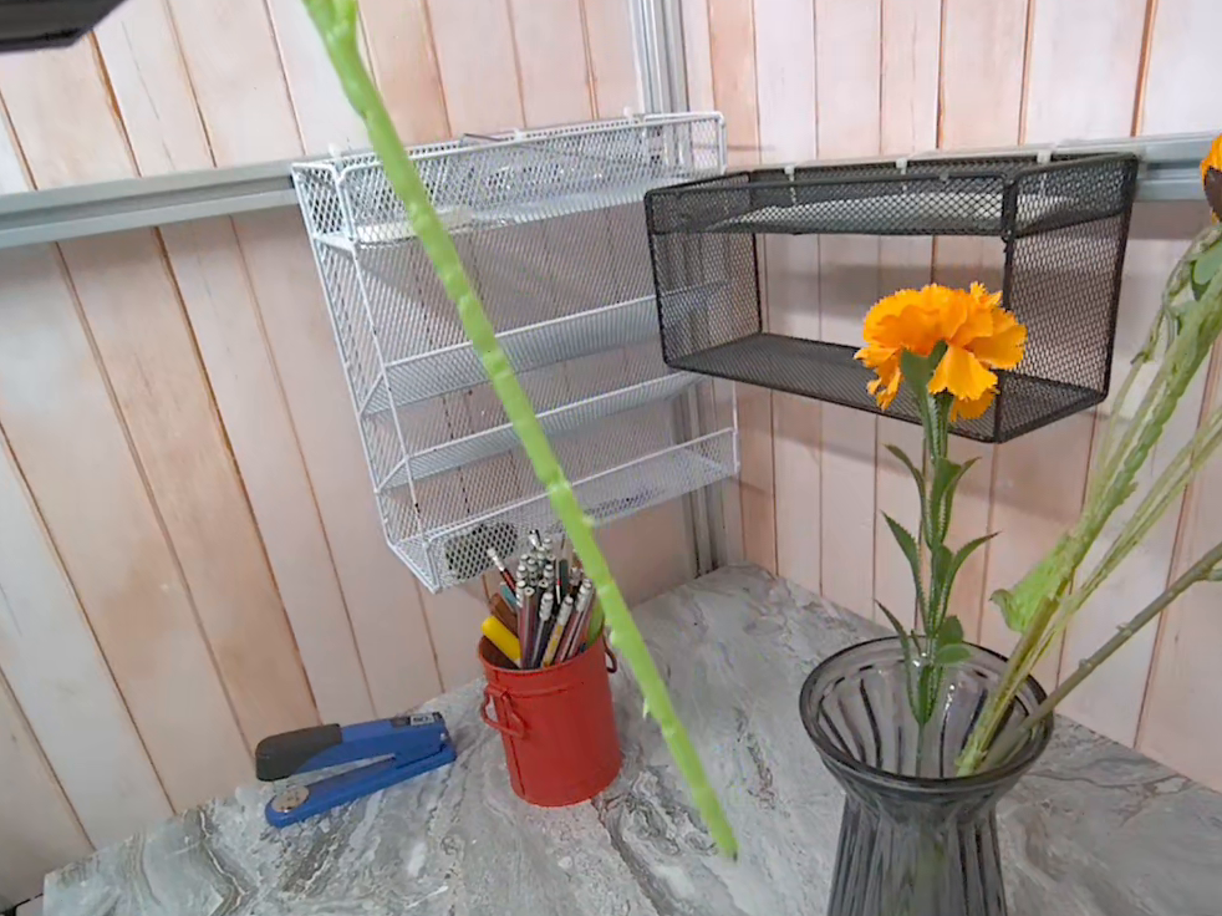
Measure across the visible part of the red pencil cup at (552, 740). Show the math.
True size ≈ 10.9 cm
Endpoints: (545, 667), (559, 805)
Apparent size = √((559 - 545)² + (805 - 667)²) = 139 px
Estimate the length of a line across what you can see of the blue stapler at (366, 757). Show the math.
True size ≈ 14.3 cm
Endpoints: (276, 781), (448, 737)
Apparent size = √((448 - 276)² + (781 - 737)²) = 178 px
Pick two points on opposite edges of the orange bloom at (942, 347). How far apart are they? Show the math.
True size ≈ 7.3 cm
Endpoints: (864, 336), (1020, 359)
Apparent size = √((1020 - 864)² + (359 - 336)²) = 158 px
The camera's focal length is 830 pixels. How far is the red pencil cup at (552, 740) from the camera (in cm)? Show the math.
Depth = focal length × true size / apparent size = 830 × 10.9 / 139 = 65.1 cm
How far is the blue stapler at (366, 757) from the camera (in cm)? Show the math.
Depth = focal length × true size / apparent size = 830 × 14.3 / 178 = 66.7 cm
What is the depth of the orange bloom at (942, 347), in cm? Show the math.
Depth = focal length × true size / apparent size = 830 × 7.3 / 158 = 38.3 cm
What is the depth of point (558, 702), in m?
0.615
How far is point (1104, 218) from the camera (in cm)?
47.5
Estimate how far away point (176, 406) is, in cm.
66.4
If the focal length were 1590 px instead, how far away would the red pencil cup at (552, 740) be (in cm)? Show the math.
Depth = focal length × true size / apparent size = 1590 × 10.9 / 139 = 124.7 cm
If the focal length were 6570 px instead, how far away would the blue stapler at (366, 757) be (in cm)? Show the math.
Depth = focal length × true size / apparent size = 6570 × 14.3 / 178 = 527.8 cm
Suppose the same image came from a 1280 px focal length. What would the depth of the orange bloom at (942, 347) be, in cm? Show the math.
Depth = focal length × true size / apparent size = 1280 × 7.3 / 158 = 59.1 cm
